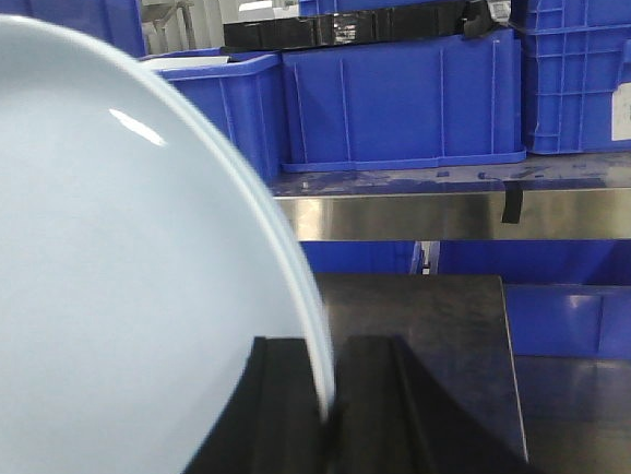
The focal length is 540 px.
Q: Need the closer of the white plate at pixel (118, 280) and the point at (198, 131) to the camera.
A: The point at (198, 131) is in front.
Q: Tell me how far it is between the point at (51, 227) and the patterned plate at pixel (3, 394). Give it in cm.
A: I can't tell, because I don't see any patterned plate.
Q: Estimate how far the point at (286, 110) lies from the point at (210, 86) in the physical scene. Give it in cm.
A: Just about 13.1 centimetres.
